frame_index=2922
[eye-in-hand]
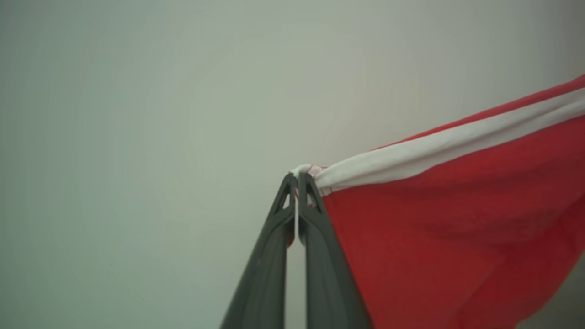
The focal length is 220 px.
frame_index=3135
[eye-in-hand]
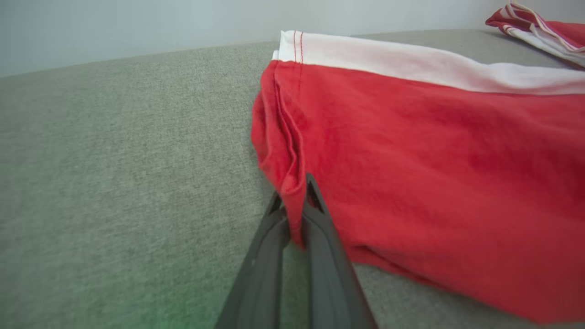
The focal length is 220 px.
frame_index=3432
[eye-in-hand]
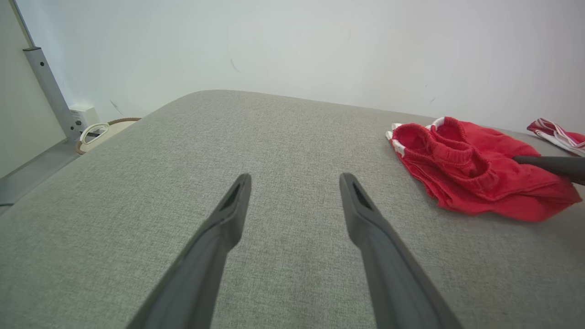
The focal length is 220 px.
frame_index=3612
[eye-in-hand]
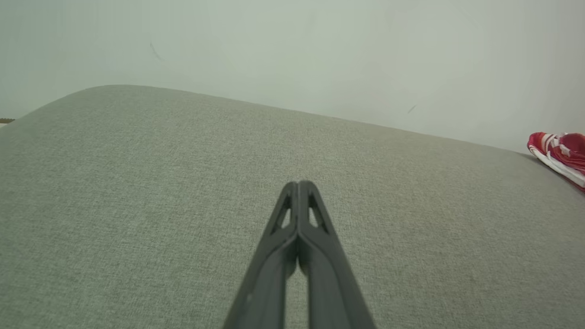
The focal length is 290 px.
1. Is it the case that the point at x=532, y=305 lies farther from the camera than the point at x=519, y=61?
no
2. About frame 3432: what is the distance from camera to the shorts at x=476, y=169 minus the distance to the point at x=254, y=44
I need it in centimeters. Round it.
-35
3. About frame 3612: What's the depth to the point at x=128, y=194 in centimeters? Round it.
23
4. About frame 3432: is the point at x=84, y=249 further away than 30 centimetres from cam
no
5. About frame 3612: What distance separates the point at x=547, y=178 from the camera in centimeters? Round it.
42
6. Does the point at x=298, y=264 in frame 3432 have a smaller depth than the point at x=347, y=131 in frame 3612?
yes
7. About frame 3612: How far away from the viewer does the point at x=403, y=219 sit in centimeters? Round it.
26
